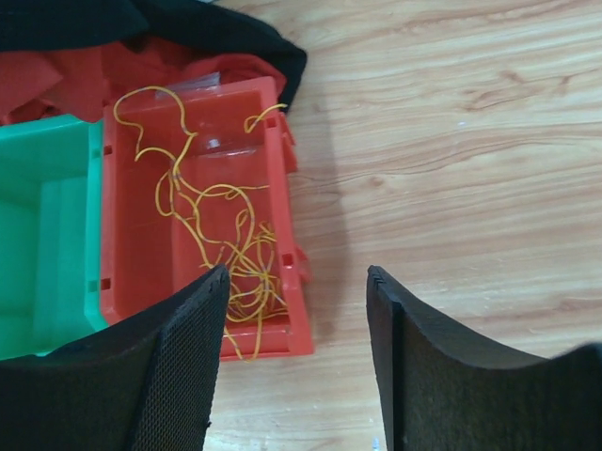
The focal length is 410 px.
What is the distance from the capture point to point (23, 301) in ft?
1.07

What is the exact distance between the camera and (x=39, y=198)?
359 millimetres

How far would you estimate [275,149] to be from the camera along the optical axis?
253mm

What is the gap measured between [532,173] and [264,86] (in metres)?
0.21

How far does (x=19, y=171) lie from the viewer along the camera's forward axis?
333mm

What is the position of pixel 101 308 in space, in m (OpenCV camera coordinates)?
(-0.119, 0.050, 0.245)

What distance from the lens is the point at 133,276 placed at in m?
0.27

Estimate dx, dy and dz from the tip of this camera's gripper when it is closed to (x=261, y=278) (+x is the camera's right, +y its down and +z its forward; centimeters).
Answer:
(-2.6, 1.8, 13.0)

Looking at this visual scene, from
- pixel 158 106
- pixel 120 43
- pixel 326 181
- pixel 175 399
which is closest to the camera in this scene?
pixel 175 399

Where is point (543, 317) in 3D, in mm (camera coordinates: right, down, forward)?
(169, 64, 274)

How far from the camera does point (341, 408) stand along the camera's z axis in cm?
28.3

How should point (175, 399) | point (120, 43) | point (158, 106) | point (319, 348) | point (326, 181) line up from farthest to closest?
point (326, 181) → point (319, 348) → point (158, 106) → point (120, 43) → point (175, 399)

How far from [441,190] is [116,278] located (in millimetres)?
236

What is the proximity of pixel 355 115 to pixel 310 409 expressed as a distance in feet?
0.76

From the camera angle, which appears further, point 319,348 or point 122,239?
point 319,348

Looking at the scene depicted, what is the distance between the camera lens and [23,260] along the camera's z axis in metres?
0.34

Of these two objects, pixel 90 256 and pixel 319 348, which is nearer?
pixel 90 256

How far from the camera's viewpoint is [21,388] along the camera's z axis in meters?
0.05

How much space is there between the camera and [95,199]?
0.27m

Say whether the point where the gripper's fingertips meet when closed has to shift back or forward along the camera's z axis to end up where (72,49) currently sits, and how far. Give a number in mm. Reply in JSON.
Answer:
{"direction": "forward", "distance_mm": 24}

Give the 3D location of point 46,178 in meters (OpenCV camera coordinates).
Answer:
(-0.219, -0.041, 0.354)

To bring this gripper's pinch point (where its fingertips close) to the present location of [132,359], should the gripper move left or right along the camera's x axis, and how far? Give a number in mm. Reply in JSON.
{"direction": "left", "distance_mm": 28}

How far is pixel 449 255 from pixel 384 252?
0.05 meters

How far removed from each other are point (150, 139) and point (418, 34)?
0.781ft

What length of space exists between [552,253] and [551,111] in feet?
0.37

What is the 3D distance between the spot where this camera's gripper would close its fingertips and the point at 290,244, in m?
0.09

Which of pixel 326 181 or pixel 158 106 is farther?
pixel 326 181
